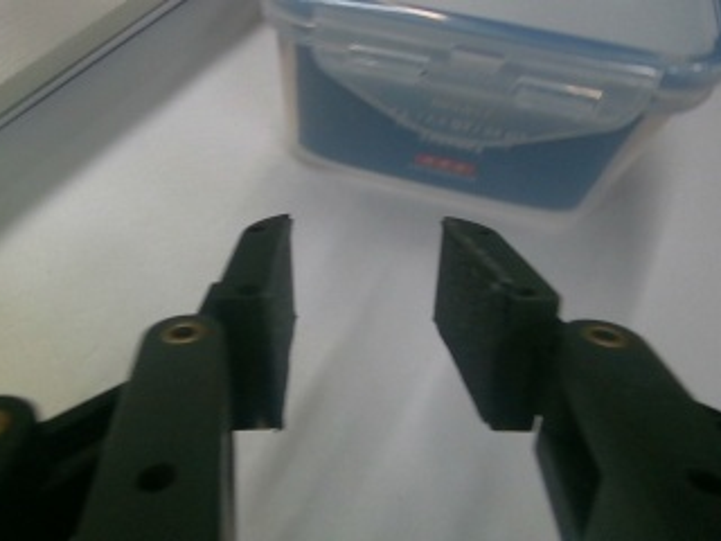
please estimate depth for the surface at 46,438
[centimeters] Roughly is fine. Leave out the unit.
6

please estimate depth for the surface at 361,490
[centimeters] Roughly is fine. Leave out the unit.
13

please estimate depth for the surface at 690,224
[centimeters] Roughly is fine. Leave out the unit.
18

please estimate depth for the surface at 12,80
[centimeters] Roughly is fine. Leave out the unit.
17

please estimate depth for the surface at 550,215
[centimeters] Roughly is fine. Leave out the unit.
18

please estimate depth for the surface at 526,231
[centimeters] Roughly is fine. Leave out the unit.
17

